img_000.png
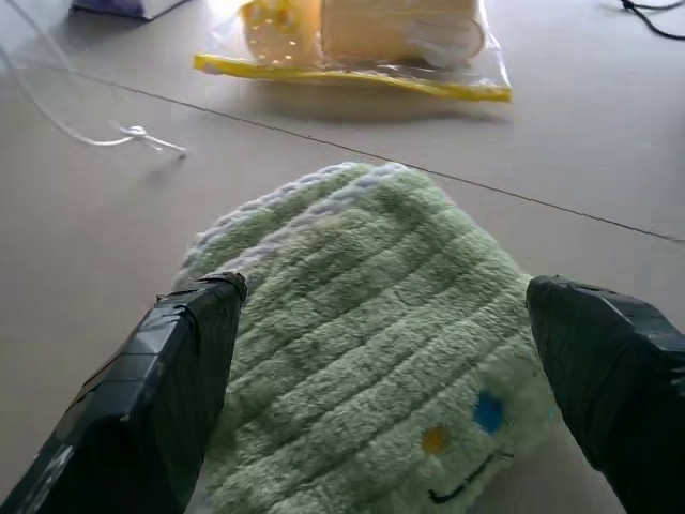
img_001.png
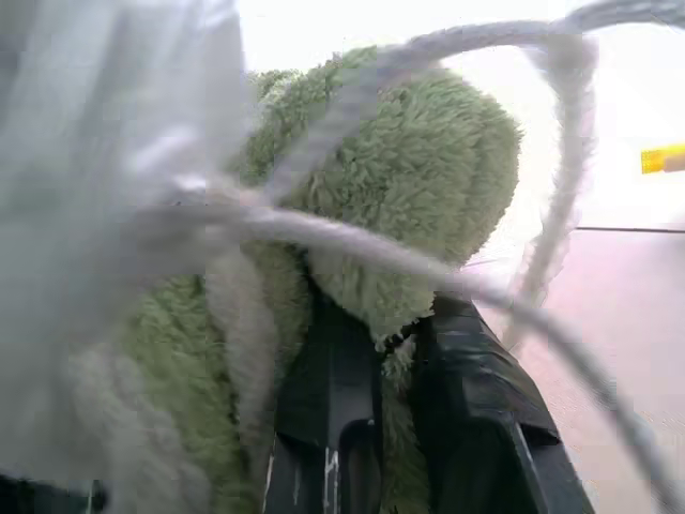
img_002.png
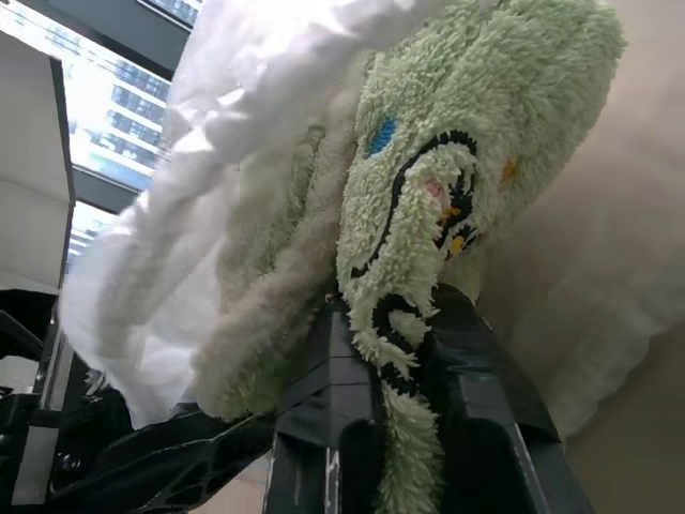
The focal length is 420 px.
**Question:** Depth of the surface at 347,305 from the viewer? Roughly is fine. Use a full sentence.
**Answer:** The surface at 347,305 is at a depth of 7 cm.

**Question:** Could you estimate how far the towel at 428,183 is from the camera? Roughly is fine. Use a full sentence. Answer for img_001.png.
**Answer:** The distance between the lens and the towel at 428,183 is 6 cm.

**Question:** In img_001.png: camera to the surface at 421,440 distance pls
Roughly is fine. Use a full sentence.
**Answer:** Relative to the camera, the surface at 421,440 sits at a depth of 7 cm.

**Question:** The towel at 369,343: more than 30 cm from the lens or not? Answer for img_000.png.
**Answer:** no

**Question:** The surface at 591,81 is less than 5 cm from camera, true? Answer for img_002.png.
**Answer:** no

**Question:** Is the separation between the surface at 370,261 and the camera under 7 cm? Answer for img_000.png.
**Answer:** no

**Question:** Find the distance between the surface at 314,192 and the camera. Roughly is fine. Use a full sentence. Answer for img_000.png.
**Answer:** The distance from the camera to the surface at 314,192 comes out to 17 cm.

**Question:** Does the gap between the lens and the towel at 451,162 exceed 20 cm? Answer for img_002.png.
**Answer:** no

